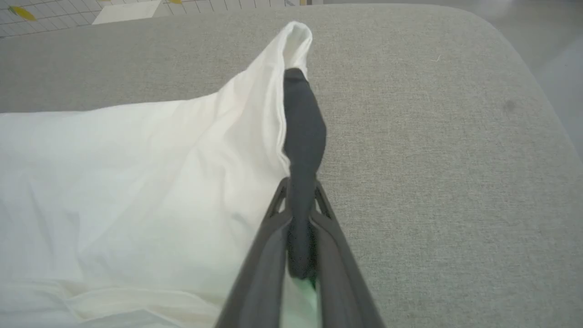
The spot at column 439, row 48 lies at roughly 10 inches from the camera.
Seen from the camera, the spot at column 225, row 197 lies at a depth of 6 inches.
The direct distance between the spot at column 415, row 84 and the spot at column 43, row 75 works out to 17 inches.
